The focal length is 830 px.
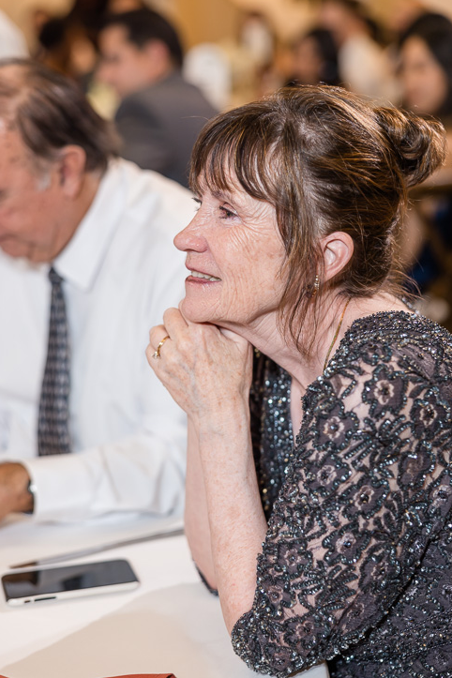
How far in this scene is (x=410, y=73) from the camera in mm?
4645

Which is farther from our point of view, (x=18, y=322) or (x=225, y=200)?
(x=18, y=322)

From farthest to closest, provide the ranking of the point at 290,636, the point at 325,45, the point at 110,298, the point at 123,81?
the point at 325,45
the point at 123,81
the point at 110,298
the point at 290,636

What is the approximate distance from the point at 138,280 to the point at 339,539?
1045 millimetres

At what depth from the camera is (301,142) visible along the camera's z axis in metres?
1.18

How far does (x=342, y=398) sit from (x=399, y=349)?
11cm

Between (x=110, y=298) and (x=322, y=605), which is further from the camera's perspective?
(x=110, y=298)

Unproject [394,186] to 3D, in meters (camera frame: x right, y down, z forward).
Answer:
(0.25, -0.23, 1.25)

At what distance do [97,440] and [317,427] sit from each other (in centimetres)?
103

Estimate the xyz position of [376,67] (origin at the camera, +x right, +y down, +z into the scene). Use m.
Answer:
(1.24, -2.24, 6.83)

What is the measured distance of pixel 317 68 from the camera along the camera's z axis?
666 centimetres

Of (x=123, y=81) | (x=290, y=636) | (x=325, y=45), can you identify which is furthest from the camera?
(x=325, y=45)

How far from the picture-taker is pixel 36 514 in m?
1.55

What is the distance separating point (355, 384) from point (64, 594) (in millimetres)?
574

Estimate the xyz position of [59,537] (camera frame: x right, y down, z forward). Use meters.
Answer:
(-0.31, 0.37, 1.52)

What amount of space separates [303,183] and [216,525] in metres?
0.51

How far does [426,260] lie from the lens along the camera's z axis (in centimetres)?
464

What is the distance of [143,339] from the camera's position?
1.94 m

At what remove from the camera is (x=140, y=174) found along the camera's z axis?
2.09m

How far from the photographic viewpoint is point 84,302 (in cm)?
202

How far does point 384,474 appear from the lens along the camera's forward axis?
1.07m

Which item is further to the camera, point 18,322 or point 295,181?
point 18,322

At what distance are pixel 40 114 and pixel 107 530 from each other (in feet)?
3.11
